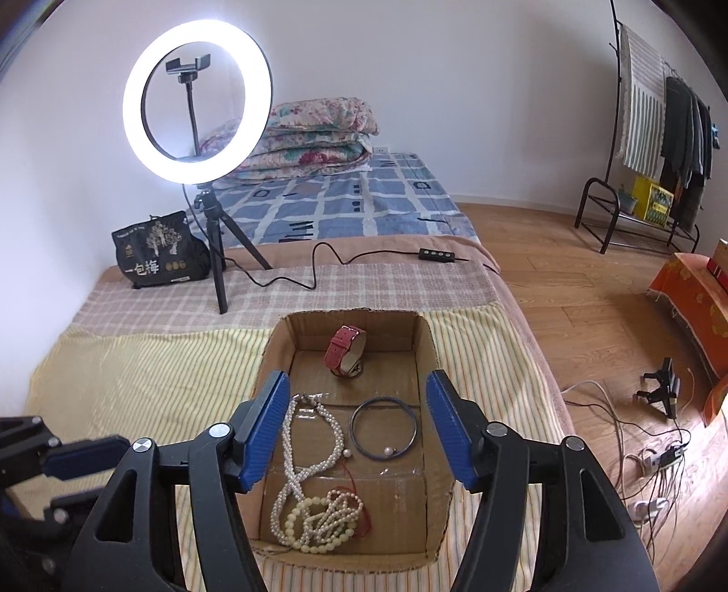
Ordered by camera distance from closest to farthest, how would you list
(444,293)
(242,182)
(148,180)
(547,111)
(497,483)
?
(497,483) < (444,293) < (148,180) < (242,182) < (547,111)

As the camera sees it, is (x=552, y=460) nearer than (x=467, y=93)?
Yes

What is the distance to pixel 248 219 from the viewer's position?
2.461 feet

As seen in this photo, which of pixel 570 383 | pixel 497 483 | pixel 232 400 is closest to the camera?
pixel 497 483

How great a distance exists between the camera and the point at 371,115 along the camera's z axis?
0.980 meters

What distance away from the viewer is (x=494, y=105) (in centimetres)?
119.4

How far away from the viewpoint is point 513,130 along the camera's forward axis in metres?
1.276

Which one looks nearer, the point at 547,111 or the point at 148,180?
the point at 148,180

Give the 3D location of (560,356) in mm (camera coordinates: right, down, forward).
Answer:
(610, 182, 701)

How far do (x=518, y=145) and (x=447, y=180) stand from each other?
52.4 centimetres

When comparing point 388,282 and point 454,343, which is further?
point 388,282

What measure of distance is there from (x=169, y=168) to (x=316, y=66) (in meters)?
1.282

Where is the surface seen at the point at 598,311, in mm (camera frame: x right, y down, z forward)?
(939, 54, 833)

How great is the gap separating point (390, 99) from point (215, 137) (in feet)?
3.004

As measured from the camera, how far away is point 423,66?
3.592 ft

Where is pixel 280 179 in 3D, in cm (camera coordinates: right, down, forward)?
(-34.2, -48.3, 105.7)

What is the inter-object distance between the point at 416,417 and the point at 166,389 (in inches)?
12.93

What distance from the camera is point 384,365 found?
32.7 centimetres

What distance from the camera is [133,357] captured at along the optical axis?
1.117 feet

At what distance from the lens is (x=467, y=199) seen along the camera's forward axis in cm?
159.6

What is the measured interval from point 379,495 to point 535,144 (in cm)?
187.4

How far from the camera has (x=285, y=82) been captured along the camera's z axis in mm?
1156

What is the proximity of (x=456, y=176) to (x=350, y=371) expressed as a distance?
5.092 ft
